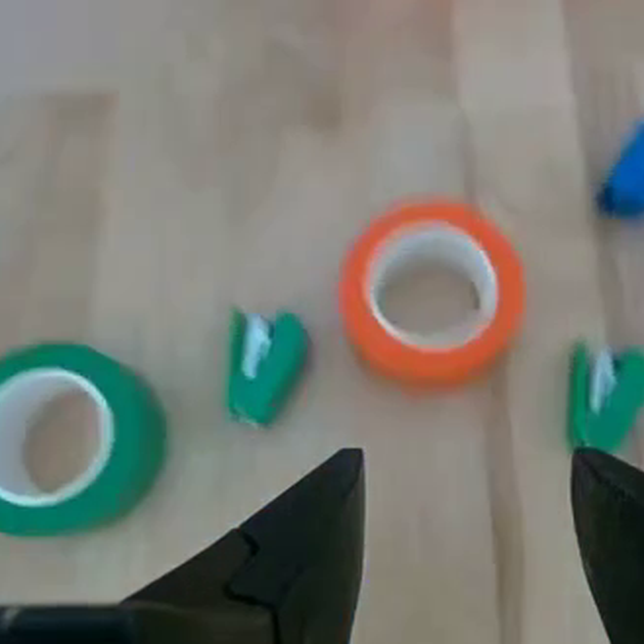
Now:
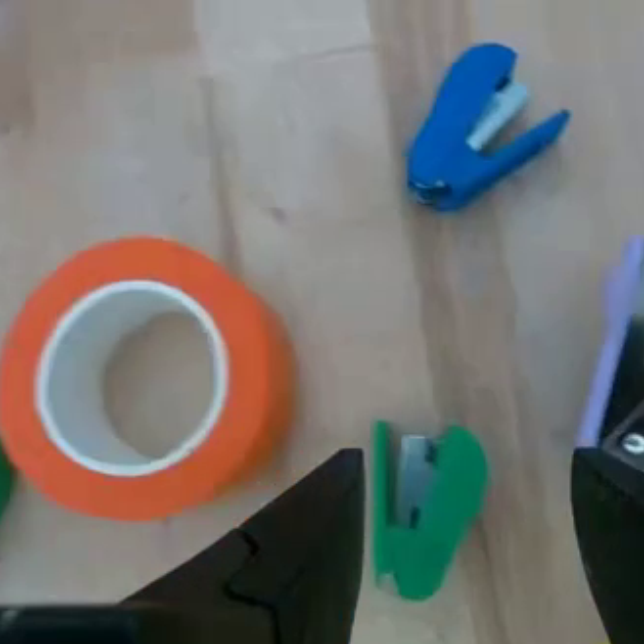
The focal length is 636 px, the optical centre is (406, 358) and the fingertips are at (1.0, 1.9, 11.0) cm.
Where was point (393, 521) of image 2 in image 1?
[589, 408]
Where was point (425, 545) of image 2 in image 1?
[608, 424]
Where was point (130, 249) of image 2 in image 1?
[438, 208]
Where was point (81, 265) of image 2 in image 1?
[405, 214]
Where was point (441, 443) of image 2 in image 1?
[622, 359]
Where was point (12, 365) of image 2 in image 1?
[353, 270]
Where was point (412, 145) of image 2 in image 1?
[611, 173]
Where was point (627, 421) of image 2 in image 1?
out of view
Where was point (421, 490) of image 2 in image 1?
[607, 389]
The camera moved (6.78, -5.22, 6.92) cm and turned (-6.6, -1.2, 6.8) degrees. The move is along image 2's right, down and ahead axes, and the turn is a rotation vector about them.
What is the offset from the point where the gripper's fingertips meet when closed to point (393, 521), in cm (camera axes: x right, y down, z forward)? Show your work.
Match in image 1: (589, 408)
Lens distortion: small
With the camera's turn undone = (589, 408) rotated by (6.6, 1.2, -6.8) degrees = (604, 312)
Disparity in x = 604 - 393 = 211 px
Pixels from centre = 604 - 406 = 198 px
Depth = (focal length · move right - pixels from centre · move ahead) / disparity = (636 · 6.78 - 198 · 6.92) / 211 = (4312.08 - 1370.16) / 211 = 2941.92 / 211 = 13.9 cm
Right of the camera = (x - centre x) · depth / focal length = (393 - 406) · 13.9 / 636 = -0.3 cm
Down from the camera = (y - centre y) · depth / focal length = (521 - 358) · 13.9 / 636 = 3.6 cm
From the fingertips = (right, down, depth) - fingertips = (-0.3, 3.6, 13.9) - (1.0, 1.9, 11.0) = (-1.3, 1.7, 2.9) cm
Would closing now pinch that exact spot? no
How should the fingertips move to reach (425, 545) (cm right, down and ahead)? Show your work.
Match in image 1: (608, 424)
Lens distortion: small
With the camera's turn undone = (608, 424) rotated by (6.6, 1.2, -6.8) degrees = (624, 326)
Disparity in y = 326 - 545 = -219 px
Pixels from centre = 326 - 358 = -32 px
Depth = (focal length · move down - pixels from centre · move ahead) / disparity = (636 · (-5.22) - (-32) · 6.92) / (-219) = (-3319.92 - (-221.44)) / (-219) = -3098.48 / (-219) = 14.1 cm
Right of the camera = (x - centre x) · depth / focal length = (425 - 406) · 14.1 / 636 = 0.4 cm
Down from the camera = (y - centre y) · depth / focal length = (545 - 358) · 14.1 / 636 = 4.1 cm
From the fingertips = (right, down, depth) - fingertips = (0.4, 4.1, 14.1) - (1.0, 1.9, 11.0) = (-0.6, 2.2, 3.1) cm
Would closing now pinch that exact spot? no
